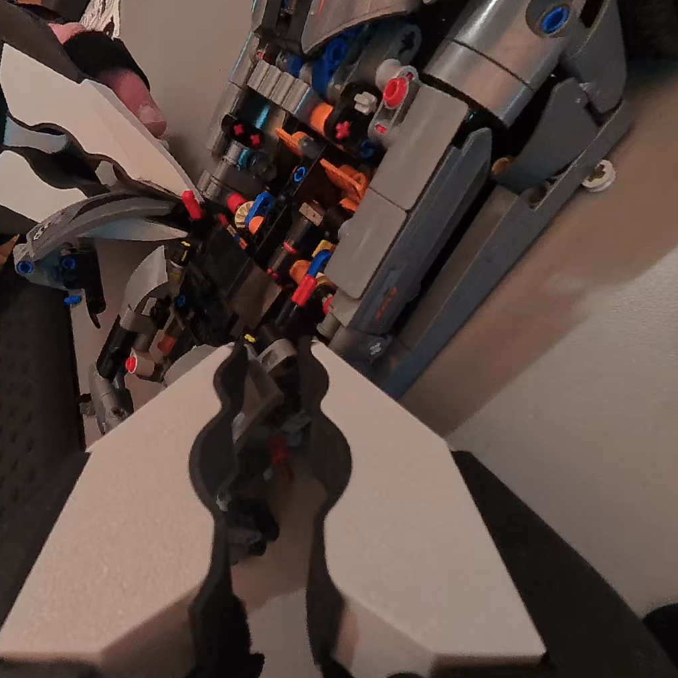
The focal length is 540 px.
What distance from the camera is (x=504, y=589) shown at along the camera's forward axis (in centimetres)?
7.1

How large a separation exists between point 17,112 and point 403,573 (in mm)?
245

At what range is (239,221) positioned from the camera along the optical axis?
0.19m

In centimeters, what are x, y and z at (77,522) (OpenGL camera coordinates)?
(-3.9, -2.7, -7.3)

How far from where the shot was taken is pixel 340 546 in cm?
7.4

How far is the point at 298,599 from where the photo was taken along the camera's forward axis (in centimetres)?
17.4

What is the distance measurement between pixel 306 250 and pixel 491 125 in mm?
60

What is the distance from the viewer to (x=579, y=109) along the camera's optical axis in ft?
0.47

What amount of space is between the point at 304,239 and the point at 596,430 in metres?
0.10

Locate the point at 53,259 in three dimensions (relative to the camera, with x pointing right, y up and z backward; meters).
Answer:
(-0.117, 0.031, -0.210)

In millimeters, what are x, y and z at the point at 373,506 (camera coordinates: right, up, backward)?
(5, -26, -82)

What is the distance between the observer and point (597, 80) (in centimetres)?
14.0

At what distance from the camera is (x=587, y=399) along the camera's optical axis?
5.58 inches

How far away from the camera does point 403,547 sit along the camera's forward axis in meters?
0.07

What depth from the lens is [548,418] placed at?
146 millimetres
